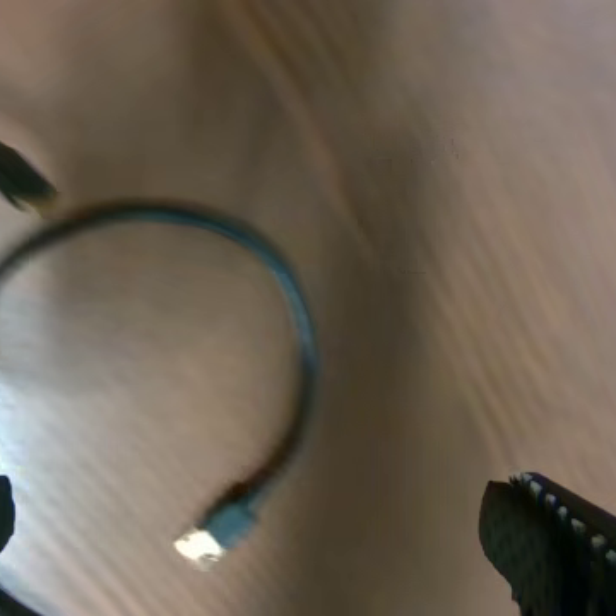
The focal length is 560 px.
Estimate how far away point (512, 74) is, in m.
0.28
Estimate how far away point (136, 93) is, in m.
0.21
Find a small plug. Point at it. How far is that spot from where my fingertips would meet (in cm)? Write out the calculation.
Where the fingertips would meet: at (246, 505), depth ≈ 9.5 cm
Small plug: at (204, 544), depth ≈ 24.6 cm
Forward = object depth − fingertip depth = 24.6 − 9.5 = 15.1 cm
Right of the fingertips ≈ -2.0 cm
Down from the fingertips ≈ 7.1 cm
Straight-line distance = √(forward² + right² + down²) = √(15.1² + (-2.0)² + 7.1²) = 16.8 cm
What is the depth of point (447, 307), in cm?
28.0
